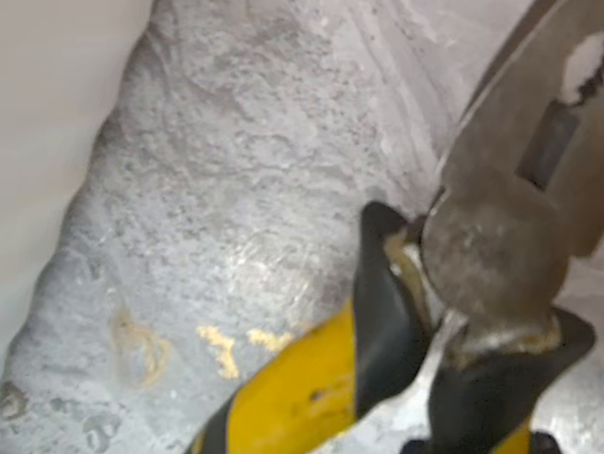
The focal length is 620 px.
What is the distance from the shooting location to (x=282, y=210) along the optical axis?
128 millimetres

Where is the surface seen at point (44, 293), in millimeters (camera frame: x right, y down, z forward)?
(-50, 11, 154)

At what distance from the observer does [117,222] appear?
14.2 cm

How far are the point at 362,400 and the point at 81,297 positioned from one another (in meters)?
0.080

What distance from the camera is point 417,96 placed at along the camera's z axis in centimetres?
11.1

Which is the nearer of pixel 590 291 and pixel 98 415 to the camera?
pixel 590 291

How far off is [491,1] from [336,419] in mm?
67

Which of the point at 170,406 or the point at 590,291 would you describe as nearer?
the point at 590,291

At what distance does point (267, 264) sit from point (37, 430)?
0.066m

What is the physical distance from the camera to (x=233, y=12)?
12.0cm

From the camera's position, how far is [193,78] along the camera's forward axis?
12.7 cm

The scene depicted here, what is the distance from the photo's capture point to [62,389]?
0.159 meters

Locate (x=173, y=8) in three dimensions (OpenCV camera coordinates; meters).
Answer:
(-0.023, -0.039, 0.125)

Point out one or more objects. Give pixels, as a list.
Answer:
- long-nose pliers (589, 37)

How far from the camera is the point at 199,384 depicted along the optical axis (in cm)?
14.6

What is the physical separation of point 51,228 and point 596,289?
0.347 ft

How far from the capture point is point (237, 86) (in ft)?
0.407
